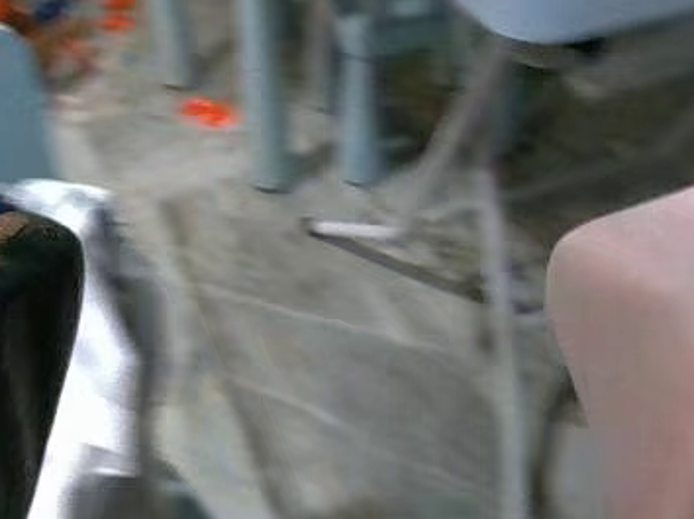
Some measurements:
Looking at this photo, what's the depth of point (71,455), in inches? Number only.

12

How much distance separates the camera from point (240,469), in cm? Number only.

100

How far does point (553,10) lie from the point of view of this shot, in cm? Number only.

33

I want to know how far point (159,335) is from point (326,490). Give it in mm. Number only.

639

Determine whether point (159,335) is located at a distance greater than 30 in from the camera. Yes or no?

No

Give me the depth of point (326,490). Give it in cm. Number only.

97

